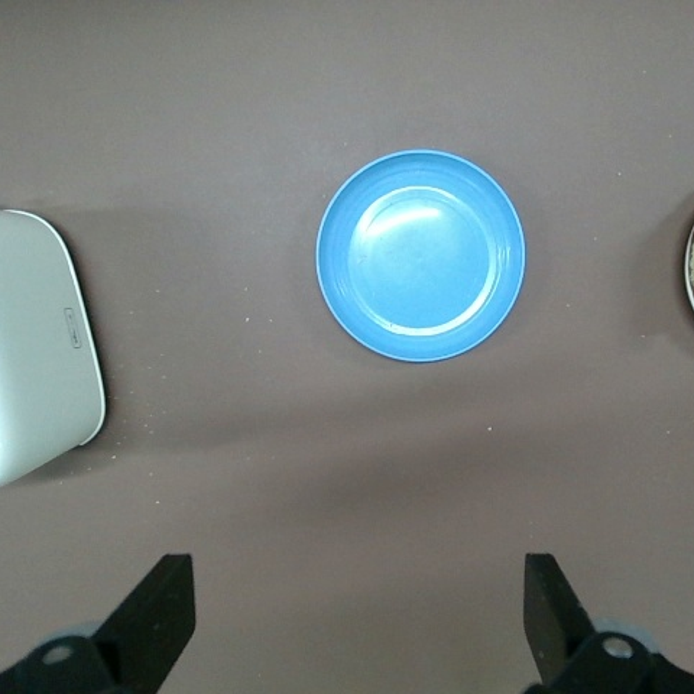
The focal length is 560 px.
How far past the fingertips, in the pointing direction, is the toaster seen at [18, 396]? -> 0.253 m
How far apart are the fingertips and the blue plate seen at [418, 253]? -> 0.412 m
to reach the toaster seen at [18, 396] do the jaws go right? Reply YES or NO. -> NO
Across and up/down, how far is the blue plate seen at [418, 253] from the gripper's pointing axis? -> 0.031 m to the right; 0.125 m up
